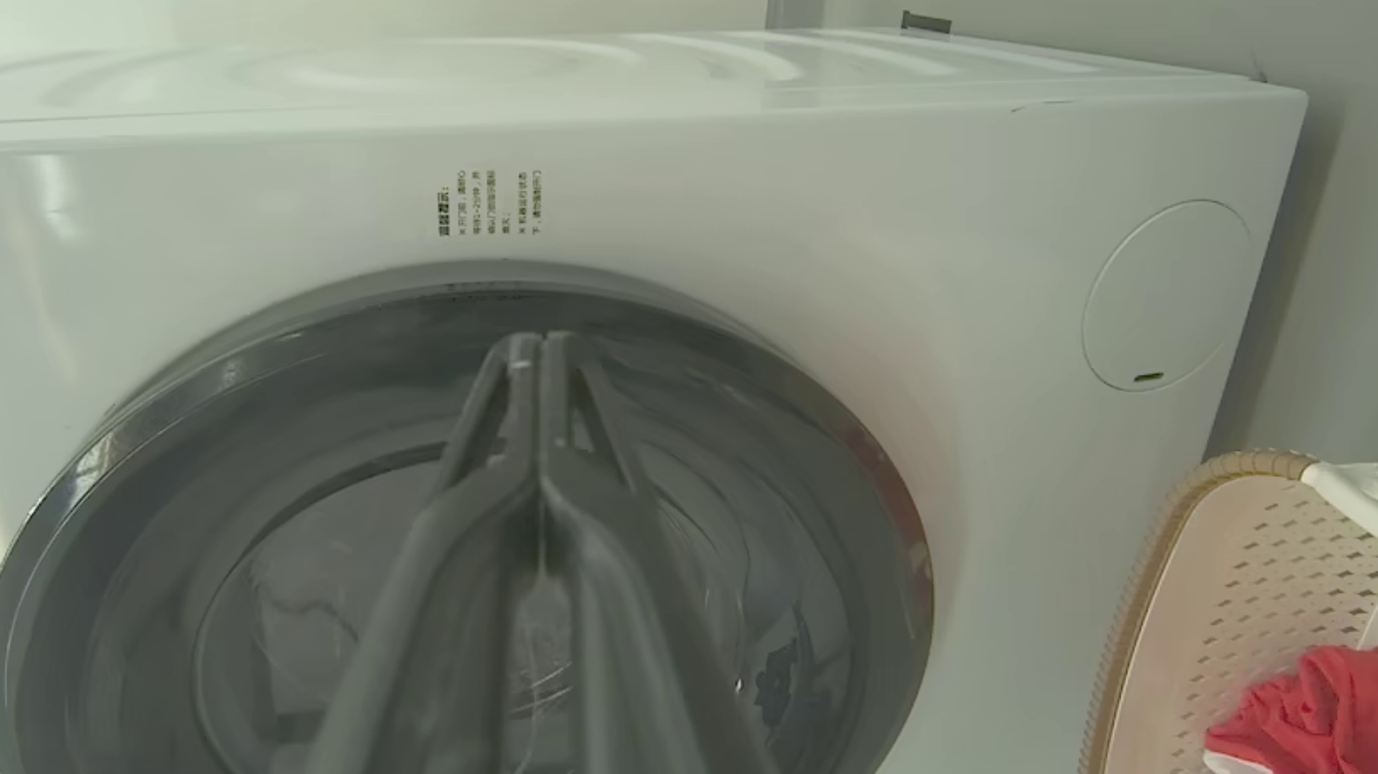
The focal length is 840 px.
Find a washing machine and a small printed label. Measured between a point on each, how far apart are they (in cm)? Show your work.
Washing machine: at (68, 305), depth: about 36.7 cm
Small printed label: at (487, 203), depth: about 37.7 cm
Offset across the image: about 19.0 cm
Depth offset = 37.7 - 36.7 = 1.0 cm
Distance = sqrt(offset across the image^2 + depth offset^2) = sqrt(19.0^2 + 1.0^2) = 19.0 cm
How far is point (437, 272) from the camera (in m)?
0.371
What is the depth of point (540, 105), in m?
0.394
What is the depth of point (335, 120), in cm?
36.9
